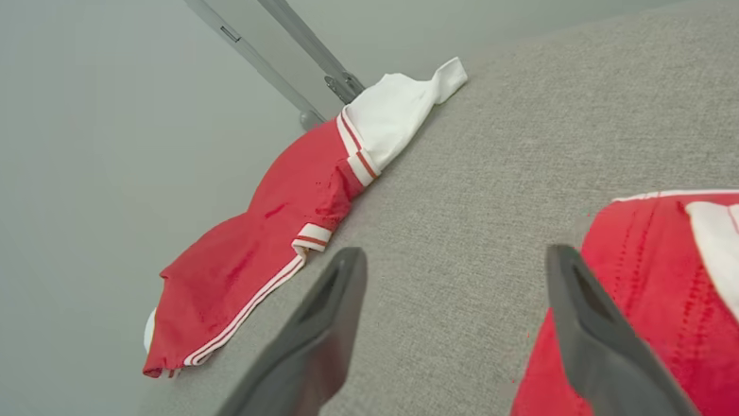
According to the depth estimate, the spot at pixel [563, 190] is 9 inches from the camera.
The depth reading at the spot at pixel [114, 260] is 32 inches.
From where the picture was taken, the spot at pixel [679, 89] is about 9 inches away.
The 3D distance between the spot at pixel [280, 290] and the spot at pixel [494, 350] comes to 8 inches.
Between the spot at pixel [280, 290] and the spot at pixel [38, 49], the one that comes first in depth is the spot at pixel [280, 290].
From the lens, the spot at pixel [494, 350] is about 8 inches away.
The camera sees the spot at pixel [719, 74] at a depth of 8 inches.
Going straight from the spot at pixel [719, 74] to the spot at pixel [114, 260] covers 33 inches.
